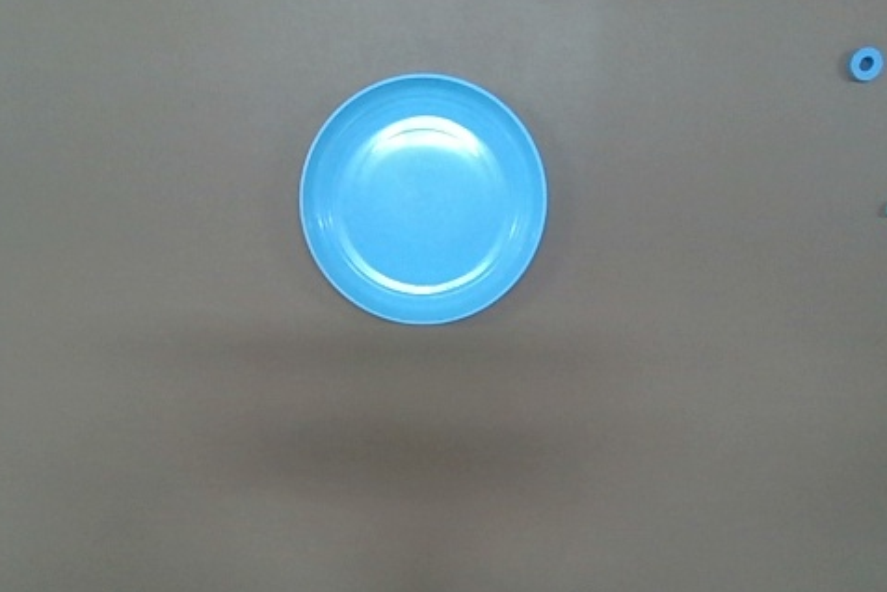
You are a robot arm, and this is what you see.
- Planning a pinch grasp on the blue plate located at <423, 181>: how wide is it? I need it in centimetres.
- 19.7 centimetres
